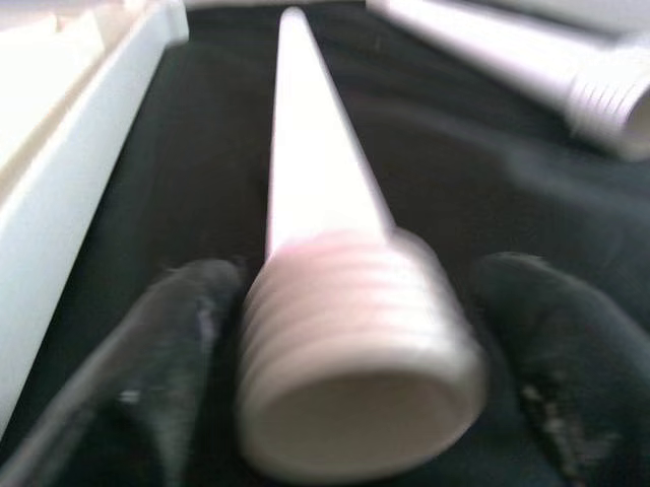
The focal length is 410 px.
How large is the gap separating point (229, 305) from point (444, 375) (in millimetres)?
44

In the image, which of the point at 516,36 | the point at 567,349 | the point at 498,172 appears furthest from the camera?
the point at 516,36

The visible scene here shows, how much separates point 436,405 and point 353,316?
25 mm

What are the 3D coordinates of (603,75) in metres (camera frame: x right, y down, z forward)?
(0.139, -0.081, 0.203)

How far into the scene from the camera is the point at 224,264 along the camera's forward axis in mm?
93

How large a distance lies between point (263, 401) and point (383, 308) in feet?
0.09

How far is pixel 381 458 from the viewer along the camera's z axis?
3.20 inches

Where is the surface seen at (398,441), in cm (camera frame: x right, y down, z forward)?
(1.5, 4.0, 8.0)

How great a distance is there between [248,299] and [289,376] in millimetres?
30

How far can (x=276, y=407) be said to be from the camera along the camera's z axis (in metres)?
0.07

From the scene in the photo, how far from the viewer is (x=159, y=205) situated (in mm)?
168

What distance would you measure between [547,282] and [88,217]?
0.502 ft

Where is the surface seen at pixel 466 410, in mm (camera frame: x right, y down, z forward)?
(26, 32, 76)

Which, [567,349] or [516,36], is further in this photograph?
[516,36]

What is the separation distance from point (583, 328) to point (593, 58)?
0.677 feet

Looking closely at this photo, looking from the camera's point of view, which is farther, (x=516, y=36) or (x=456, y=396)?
(x=516, y=36)

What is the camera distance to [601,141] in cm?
20.2

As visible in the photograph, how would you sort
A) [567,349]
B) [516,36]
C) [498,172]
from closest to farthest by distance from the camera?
1. [567,349]
2. [498,172]
3. [516,36]

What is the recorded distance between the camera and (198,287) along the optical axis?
0.08m

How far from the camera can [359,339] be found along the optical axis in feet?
0.22

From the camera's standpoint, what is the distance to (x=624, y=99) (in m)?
0.19

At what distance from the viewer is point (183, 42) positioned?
0.34m
